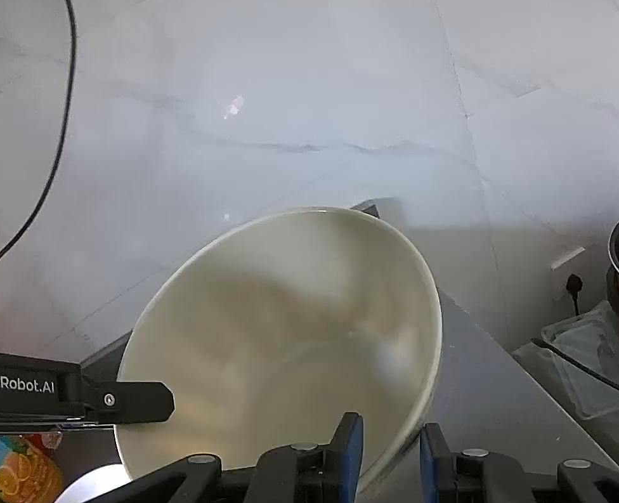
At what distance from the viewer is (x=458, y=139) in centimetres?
61.3

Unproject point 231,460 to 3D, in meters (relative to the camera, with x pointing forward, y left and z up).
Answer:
(0.198, 0.038, -0.092)

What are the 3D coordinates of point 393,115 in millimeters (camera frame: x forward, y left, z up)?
(574, -101, 173)

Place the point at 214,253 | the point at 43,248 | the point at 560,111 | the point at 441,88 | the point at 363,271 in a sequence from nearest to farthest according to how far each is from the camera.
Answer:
1. the point at 363,271
2. the point at 214,253
3. the point at 43,248
4. the point at 441,88
5. the point at 560,111

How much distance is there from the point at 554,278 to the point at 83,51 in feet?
2.70

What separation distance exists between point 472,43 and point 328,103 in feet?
0.69

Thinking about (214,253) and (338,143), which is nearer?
(214,253)

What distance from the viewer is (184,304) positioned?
0.733ft

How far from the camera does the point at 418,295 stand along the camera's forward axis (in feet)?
0.54

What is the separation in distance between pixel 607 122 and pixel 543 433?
2.000 feet

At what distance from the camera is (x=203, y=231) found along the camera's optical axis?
0.57 meters

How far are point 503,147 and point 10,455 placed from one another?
758mm

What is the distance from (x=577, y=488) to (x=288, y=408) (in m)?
0.16

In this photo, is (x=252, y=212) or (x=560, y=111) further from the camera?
(x=560, y=111)

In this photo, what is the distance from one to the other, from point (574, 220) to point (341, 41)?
520 mm

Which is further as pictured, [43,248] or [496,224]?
[496,224]

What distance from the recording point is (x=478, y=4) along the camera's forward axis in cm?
53.3

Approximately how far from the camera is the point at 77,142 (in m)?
0.48

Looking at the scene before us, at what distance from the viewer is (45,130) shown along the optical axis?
462mm

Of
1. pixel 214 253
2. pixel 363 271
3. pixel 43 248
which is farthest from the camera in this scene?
pixel 43 248

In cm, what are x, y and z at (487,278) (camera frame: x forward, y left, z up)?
(73.5, -29.0, -4.1)

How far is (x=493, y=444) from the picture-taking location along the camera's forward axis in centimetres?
32.0

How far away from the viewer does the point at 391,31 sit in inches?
20.71
